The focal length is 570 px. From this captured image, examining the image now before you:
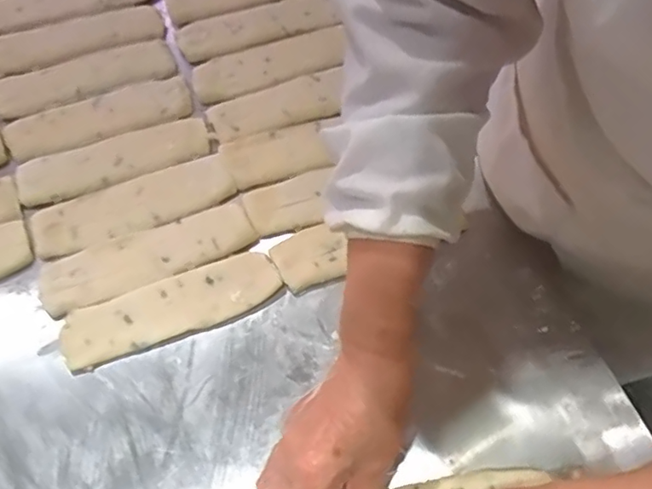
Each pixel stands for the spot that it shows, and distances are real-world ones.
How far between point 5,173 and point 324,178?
316mm

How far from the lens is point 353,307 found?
35.7cm

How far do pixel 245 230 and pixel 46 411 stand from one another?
0.23 meters

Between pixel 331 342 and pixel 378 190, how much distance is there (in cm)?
20.3

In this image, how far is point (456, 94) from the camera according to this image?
34.5cm

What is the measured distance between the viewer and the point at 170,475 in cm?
46.2

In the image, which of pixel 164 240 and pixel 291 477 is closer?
pixel 291 477

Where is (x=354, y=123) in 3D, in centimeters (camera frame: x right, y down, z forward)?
(1.8, -7.2, 34.6)

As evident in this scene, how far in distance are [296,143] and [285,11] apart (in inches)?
7.20

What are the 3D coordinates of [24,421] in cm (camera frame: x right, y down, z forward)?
(-24.9, 14.6, 47.3)

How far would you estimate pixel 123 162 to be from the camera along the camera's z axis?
0.57 m

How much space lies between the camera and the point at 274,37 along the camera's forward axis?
2.170 feet

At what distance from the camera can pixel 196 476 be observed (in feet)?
1.51

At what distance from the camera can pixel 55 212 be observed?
1.829 ft

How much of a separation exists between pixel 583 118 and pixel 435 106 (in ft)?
0.35

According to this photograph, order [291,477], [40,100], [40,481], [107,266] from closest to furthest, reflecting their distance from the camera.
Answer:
[291,477] < [40,481] < [107,266] < [40,100]

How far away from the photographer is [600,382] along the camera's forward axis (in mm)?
494

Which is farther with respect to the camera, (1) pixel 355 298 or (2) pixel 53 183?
(2) pixel 53 183

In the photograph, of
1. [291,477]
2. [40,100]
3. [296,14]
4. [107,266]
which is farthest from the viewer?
[296,14]

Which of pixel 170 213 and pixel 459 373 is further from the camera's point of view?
pixel 170 213

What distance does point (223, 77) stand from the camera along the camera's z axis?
0.63m

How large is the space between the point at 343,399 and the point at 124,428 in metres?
0.23

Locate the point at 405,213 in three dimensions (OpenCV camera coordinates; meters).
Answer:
(0.047, -0.018, 0.339)
